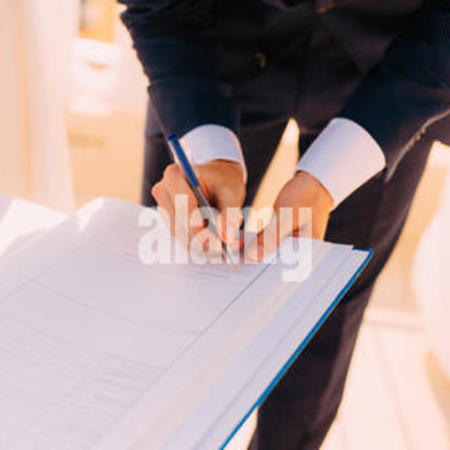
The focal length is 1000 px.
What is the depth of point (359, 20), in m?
1.03
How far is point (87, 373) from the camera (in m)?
0.78
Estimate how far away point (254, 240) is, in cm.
91.7
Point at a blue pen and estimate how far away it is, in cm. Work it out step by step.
Location: (198, 192)
Edge pixels: (171, 135), (233, 264)
Size in the image = √((233 − 171)² + (264 − 135)²) = 143 px
Actual size ≈ 12.8 cm
Distance from the camera = focal length × actual size / size in the image = 1000 × 12.8 / 143 = 89.5 cm
